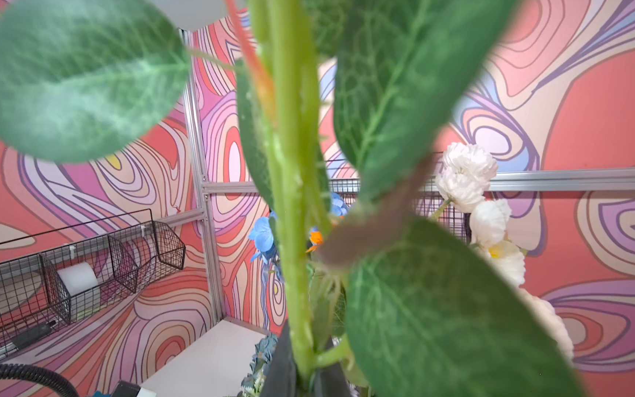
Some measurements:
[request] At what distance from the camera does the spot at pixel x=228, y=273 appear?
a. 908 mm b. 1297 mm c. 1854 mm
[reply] a
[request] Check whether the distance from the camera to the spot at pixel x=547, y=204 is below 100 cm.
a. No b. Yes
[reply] b
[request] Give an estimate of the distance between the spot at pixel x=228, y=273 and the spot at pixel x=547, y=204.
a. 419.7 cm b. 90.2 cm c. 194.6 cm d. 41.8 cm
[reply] b
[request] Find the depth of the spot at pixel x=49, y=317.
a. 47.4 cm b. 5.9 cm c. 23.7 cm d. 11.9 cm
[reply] a
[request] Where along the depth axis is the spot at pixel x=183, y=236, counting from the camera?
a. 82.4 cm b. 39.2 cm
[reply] a
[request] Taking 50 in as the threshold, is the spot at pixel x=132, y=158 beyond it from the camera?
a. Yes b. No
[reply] b
